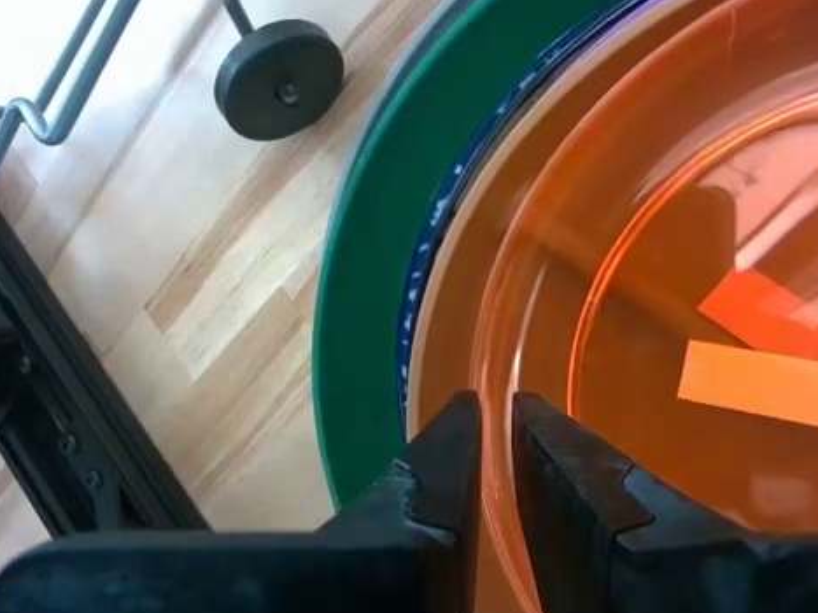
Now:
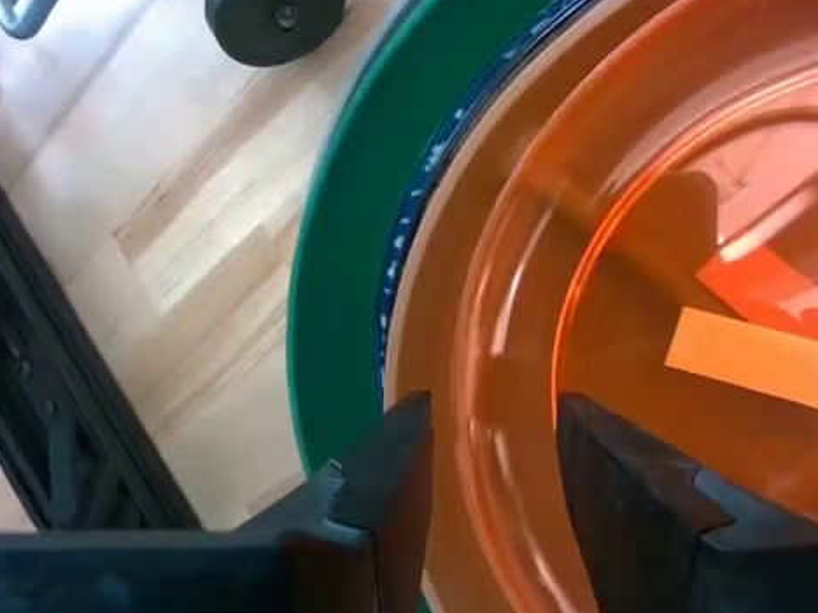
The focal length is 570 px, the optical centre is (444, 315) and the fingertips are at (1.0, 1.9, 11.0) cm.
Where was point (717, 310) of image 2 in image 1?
[722, 341]
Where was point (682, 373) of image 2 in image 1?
[695, 405]
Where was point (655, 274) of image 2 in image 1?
[659, 307]
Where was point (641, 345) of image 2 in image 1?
[652, 381]
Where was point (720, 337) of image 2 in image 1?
[728, 366]
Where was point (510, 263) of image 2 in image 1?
[515, 315]
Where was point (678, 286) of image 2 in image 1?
[683, 318]
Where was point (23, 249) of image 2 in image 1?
[63, 329]
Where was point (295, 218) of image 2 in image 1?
[313, 277]
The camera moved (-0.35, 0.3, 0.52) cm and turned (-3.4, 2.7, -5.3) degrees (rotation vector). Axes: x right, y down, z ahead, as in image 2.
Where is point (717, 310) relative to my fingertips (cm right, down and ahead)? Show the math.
Match in image 1: (722, 341)
Lens distortion: small
Without the rotation = (722, 341) rotated by (3.4, -2.7, 5.3) degrees = (687, 331)
Disparity in x = 687 - 717 = -30 px
Pixels from centre = 687 - 444 = 243 px
Depth = (focal length * move right - pixels from centre * move ahead) / disparity = (570 * (-0.35) - 243 * 0.52) / (-30) = (-199.5 - 126.36) / (-30) = -325.86 / (-30) = 10.9 cm
Right of the camera = (x - centre x) * depth / focal length = (717 - 444) * 10.9 / 570 = 5.2 cm
Down from the camera = (y - centre y) * depth / focal length = (310 - 315) * 10.9 / 570 = -0.1 cm
From the fingertips = (right, down, depth) - fingertips = (5.2, -0.1, 10.9) - (1.0, 1.9, 11.0) = (4.2, -2.0, -0.1) cm
Between the fingers? no
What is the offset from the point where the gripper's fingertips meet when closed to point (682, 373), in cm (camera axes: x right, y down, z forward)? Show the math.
Match in image 1: (695, 405)
Lens distortion: small
Without the rotation = (695, 405) rotated by (3.4, -2.7, 5.3) degrees = (654, 390)
Disparity in x = 654 - 682 = -28 px
Pixels from centre = 654 - 444 = 210 px
Depth = (focal length * move right - pixels from centre * move ahead) / disparity = (570 * (-0.35) - 210 * 0.52) / (-28) = (-199.5 - 109.2) / (-28) = -308.7 / (-28) = 11.0 cm
Right of the camera = (x - centre x) * depth / focal length = (682 - 444) * 11.0 / 570 = 4.6 cm
Down from the camera = (y - centre y) * depth / focal length = (373 - 315) * 11.0 / 570 = 1.1 cm
From the fingertips = (right, down, depth) - fingertips = (4.6, 1.1, 11.0) - (1.0, 1.9, 11.0) = (3.6, -0.8, 0.0) cm
Between the fingers? maybe
